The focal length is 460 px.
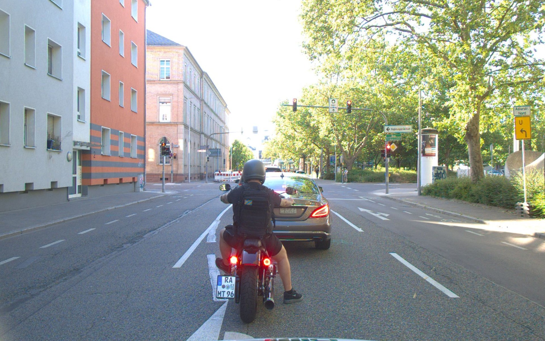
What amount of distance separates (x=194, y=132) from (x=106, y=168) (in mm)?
31393

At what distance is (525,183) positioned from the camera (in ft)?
51.3

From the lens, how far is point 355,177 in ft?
178

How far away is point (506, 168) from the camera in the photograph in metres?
18.3

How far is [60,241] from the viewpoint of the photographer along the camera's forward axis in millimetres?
9959

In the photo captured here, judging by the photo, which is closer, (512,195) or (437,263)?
(437,263)

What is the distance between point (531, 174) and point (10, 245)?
16.1 m

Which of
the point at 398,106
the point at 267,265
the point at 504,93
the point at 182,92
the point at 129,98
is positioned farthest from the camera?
the point at 398,106

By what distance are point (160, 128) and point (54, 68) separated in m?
29.6

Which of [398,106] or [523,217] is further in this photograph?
[398,106]

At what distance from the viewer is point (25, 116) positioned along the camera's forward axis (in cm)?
1596

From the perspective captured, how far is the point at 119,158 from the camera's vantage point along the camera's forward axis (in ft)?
84.8

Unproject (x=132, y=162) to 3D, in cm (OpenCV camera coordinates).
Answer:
(-892, -30, 2822)

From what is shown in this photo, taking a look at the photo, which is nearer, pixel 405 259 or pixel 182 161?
pixel 405 259

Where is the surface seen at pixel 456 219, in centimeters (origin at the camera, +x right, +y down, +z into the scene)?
(591, 163, 1508)

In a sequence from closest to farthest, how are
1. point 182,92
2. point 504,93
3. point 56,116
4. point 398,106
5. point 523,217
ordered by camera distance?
point 523,217
point 56,116
point 504,93
point 182,92
point 398,106

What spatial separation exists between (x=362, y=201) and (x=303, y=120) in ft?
157

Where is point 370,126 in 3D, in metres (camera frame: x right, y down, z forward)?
(13.03, -5.51, 63.67)

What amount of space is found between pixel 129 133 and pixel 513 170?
68.1ft

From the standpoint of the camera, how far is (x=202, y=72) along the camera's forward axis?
59.8m

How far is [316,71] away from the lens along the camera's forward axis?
70.9ft

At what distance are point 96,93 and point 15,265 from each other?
1638 cm

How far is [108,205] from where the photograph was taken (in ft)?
62.6
